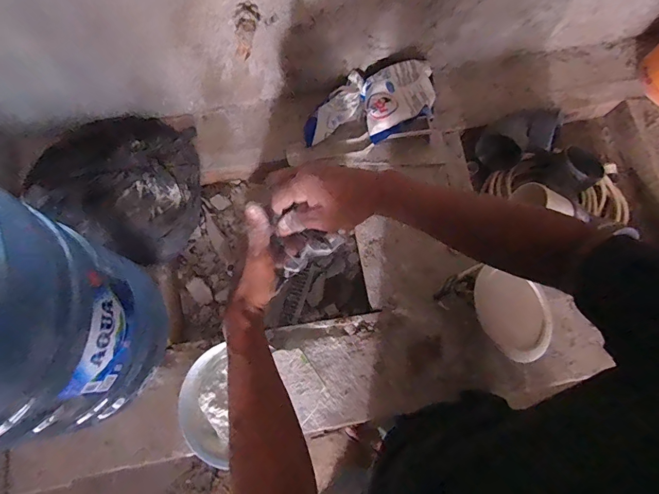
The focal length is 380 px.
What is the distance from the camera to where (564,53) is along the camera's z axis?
0.75 metres

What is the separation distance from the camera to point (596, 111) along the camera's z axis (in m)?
0.75

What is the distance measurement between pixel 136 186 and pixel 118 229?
0.253ft

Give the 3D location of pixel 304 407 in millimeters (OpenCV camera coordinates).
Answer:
(-37, 234, 557)

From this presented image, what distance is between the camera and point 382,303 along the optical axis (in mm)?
635

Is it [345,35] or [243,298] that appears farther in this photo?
[345,35]

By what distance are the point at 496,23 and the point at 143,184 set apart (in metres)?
0.66

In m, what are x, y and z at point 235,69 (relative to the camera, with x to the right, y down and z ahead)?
(-0.158, -0.300, 0.644)

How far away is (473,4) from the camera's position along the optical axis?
24.20 inches

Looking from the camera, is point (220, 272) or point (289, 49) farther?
point (220, 272)

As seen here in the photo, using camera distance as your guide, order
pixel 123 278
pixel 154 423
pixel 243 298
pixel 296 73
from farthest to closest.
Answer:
pixel 296 73
pixel 154 423
pixel 123 278
pixel 243 298

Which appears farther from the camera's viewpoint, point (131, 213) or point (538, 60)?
point (538, 60)

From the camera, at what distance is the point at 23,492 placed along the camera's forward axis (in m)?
0.56

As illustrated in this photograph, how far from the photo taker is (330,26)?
598 mm

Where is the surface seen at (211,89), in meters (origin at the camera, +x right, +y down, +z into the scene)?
(-0.208, -0.279, 0.677)

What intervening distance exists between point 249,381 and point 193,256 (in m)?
0.40

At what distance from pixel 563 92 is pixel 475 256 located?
1.764 ft

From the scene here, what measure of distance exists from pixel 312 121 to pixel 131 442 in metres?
0.59

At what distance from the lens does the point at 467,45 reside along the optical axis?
687mm

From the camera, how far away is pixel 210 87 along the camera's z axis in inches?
26.50

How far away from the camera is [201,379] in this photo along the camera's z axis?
58.7 cm

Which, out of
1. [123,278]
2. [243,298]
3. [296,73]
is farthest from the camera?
[296,73]

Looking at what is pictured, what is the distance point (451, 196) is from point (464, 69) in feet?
1.43
